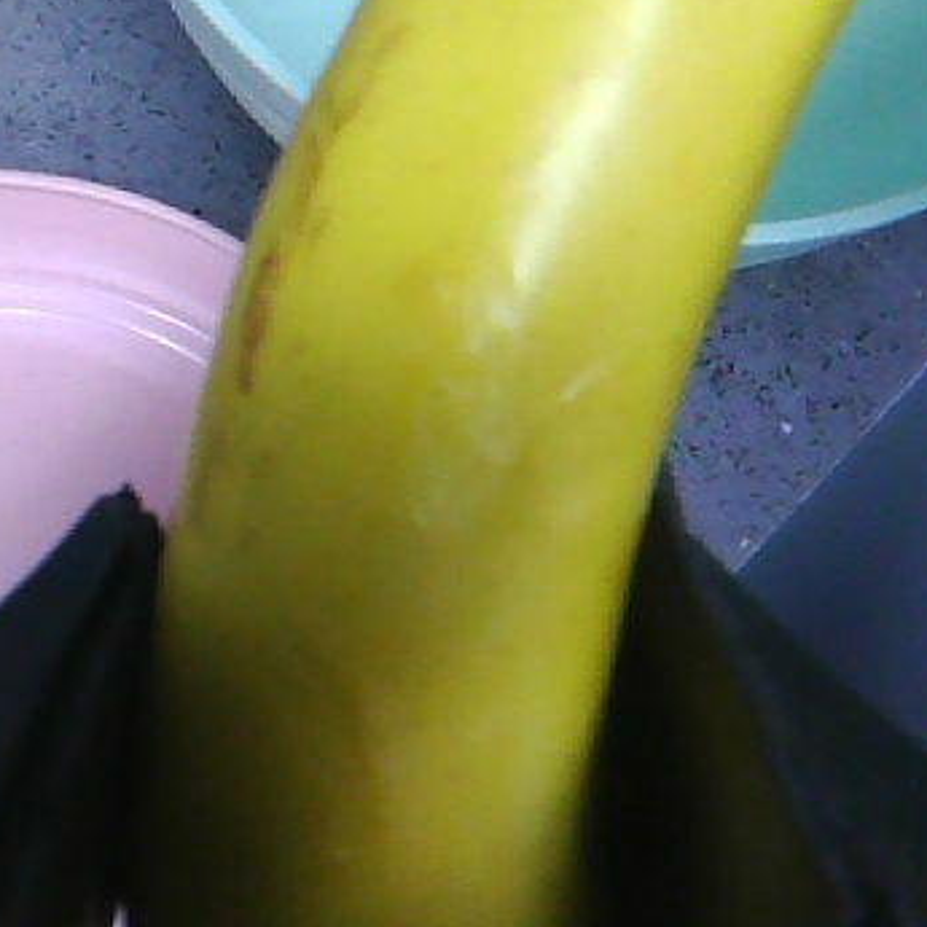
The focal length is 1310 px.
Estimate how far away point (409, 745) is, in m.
0.095
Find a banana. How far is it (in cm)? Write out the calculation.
Location: (522, 175)
Endpoints: (243, 273), (676, 410)
Size in the image = √((676 - 243)² + (410 - 273)²) = 454 px
True size ≈ 3.6 cm
Distance = focal length × true size / size in the image = 1310 × 3.6 / 454 = 10.4 cm
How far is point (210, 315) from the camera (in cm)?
27.1
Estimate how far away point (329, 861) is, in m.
0.097
